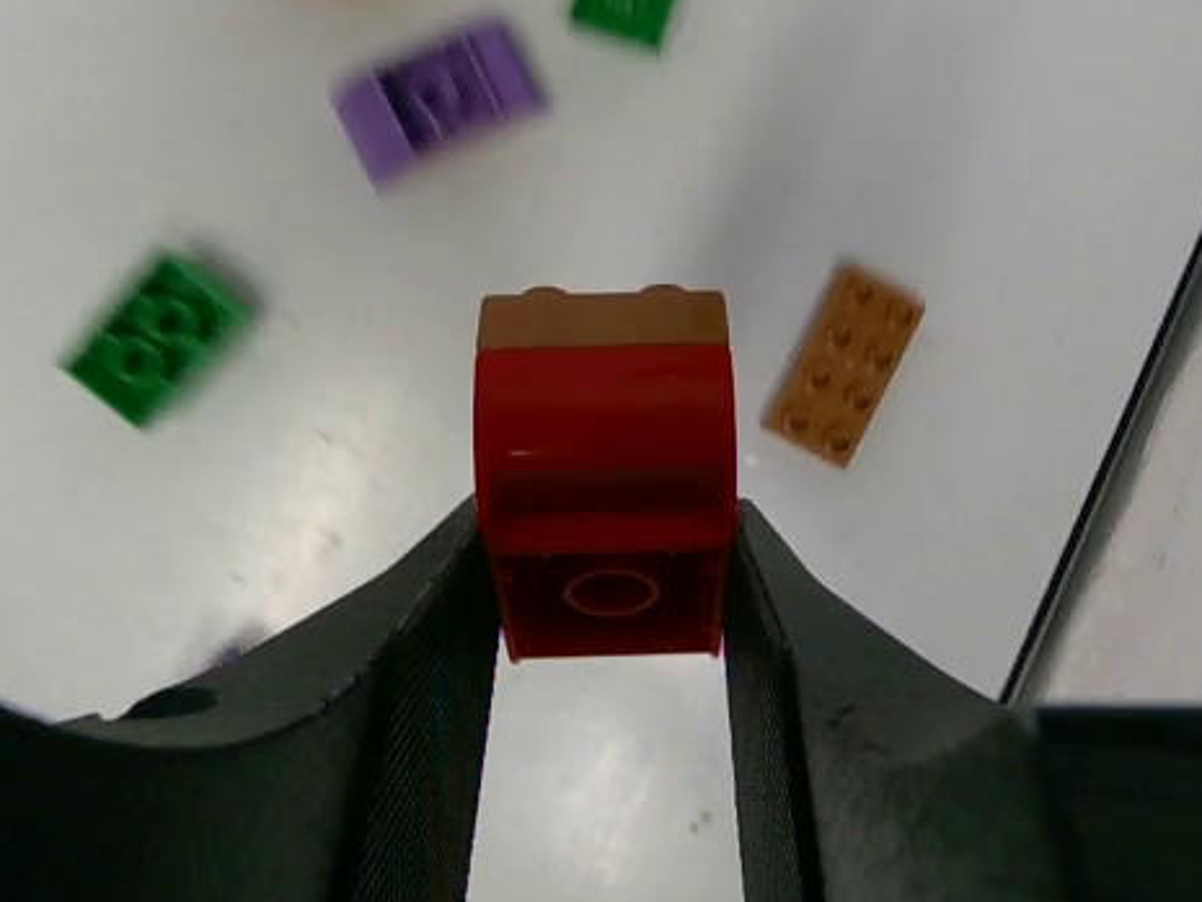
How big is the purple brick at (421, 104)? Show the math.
Physical size ~ 5.8 cm
Edges: (353, 136), (523, 58)
Apparent size = sqrt((523 - 353)**2 + (136 - 58)**2) = 187 px
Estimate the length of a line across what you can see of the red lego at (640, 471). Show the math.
Physical size ~ 3.1 cm
Edges: (477, 476), (736, 469)
Apparent size = sqrt((736 - 477)**2 + (476 - 469)**2) = 259 px
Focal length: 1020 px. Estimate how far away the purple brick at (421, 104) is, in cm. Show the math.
Depth = focal length * physical size / apparent size = 1020 * 5.8 / 187 = 31.6 cm
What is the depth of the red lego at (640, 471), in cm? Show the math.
Depth = focal length * physical size / apparent size = 1020 * 3.1 / 259 = 12.2 cm
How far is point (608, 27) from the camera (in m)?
0.318
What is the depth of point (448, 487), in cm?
34.0
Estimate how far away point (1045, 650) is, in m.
0.366
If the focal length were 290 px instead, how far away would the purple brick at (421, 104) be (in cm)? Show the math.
Depth = focal length * physical size / apparent size = 290 * 5.8 / 187 = 9.0 cm
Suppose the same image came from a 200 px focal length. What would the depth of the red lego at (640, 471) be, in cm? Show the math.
Depth = focal length * physical size / apparent size = 200 * 3.1 / 259 = 2.4 cm
